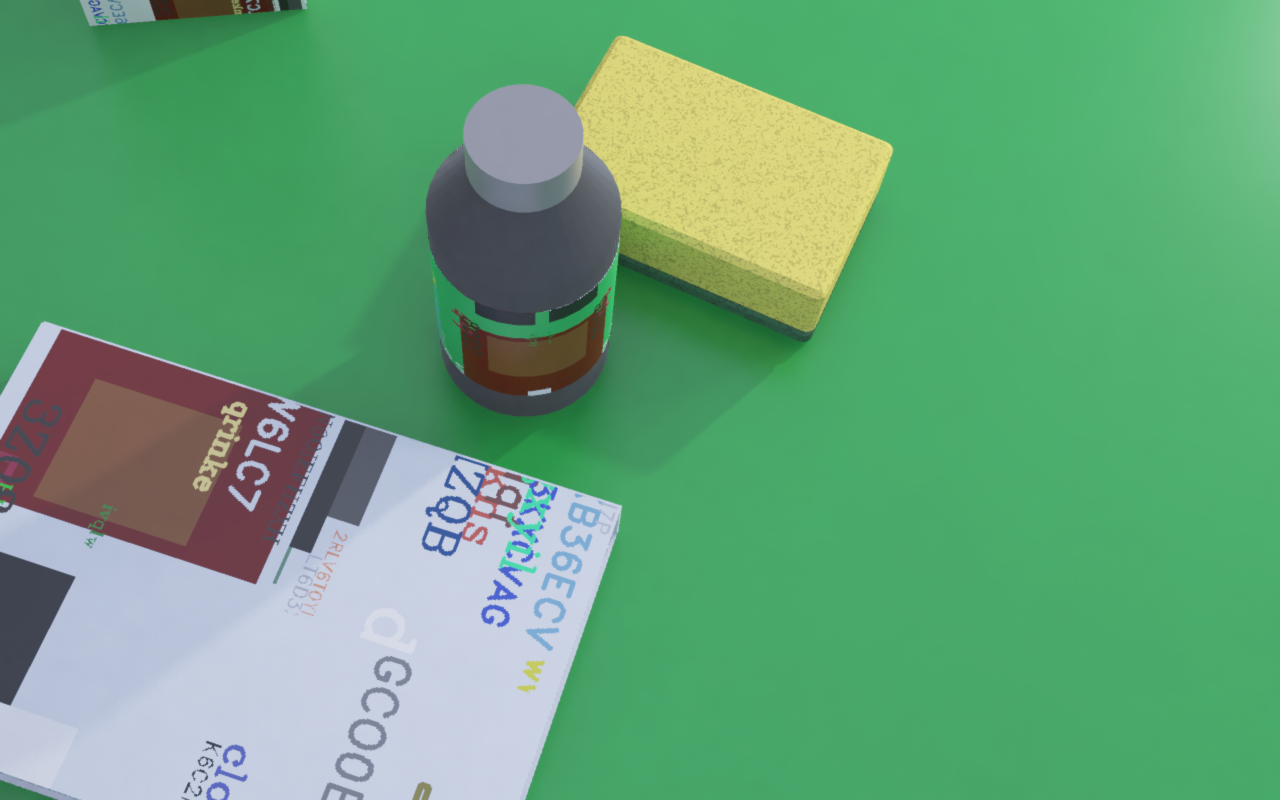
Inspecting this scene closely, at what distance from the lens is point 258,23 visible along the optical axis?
21.03 inches

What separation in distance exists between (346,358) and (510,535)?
0.282 ft

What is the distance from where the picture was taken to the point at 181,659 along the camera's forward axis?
0.417 metres

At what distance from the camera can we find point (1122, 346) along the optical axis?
1.644 ft

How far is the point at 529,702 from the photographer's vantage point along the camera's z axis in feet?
1.373

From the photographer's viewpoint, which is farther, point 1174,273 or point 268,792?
point 1174,273

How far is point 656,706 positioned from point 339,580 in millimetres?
96

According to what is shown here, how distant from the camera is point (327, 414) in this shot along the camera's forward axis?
1.480 ft

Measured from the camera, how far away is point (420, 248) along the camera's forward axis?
0.500 metres

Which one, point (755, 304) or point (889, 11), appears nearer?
point (755, 304)

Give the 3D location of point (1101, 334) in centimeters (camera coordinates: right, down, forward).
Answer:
(14.9, -2.1, 50.3)

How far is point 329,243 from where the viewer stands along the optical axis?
499 mm

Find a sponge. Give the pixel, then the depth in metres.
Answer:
[729,185], 0.481 metres

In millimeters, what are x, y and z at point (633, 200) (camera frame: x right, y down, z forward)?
(-2, -61, 476)

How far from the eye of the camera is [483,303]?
417 millimetres

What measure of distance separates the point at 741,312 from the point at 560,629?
12.4 centimetres

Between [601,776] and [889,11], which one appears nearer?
[601,776]

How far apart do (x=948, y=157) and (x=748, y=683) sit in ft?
0.649
